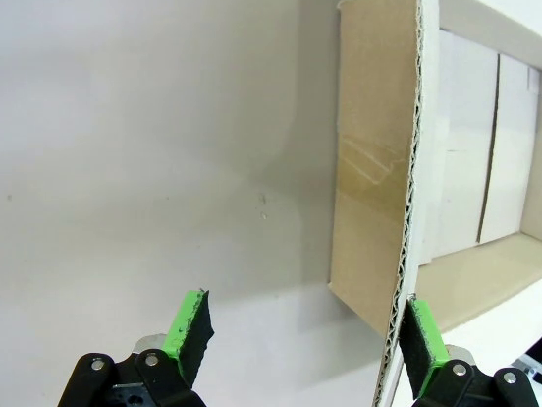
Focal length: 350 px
Query: Pixel (6,64) and pixel (228,255): which of them is farther from the lens?
a. pixel (228,255)
b. pixel (6,64)
Result: a.
Query: Pixel (177,389) and pixel (295,386): which of them is farther from the lens?
a. pixel (177,389)
b. pixel (295,386)
Result: b.
Query: Pixel (176,362) and pixel (219,247): which of them is farther from the lens?
a. pixel (176,362)
b. pixel (219,247)
Result: b.
Query: Tell me the distance from the viewpoint to pixel (79,94).
a. 8 inches
b. 6 inches
Result: a.
